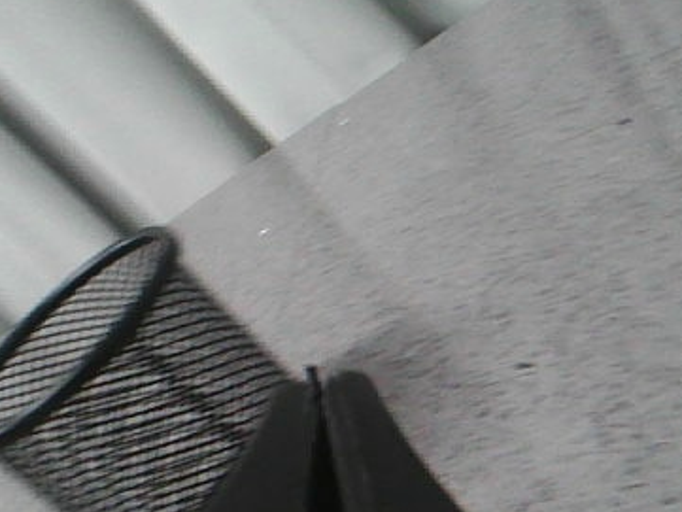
(1) Give me the difference in range between pixel column 119, row 142 and pixel column 261, row 358, the first being farther. Answer in cm.
Solution: 39.4
(2) Camera distance of the bucket located at column 101, row 407 in cm?
Solution: 24.3
(3) What's the camera depth reading for pixel column 72, row 225 in cm?
Solution: 72.5
(4) Tell which is farther away: pixel column 494, row 342 or pixel column 331, row 293.
Solution: pixel column 331, row 293
(5) Tell me the distance from the viewpoint to pixel column 197, row 180. Answer in cm.
Solution: 69.6
(6) Along the viewing direction, how far away is pixel column 231, row 10 in cm?
Solution: 61.0
(7) How far does pixel column 197, row 180 sit from the bucket located at column 101, row 407 in cm?
Solution: 46.5
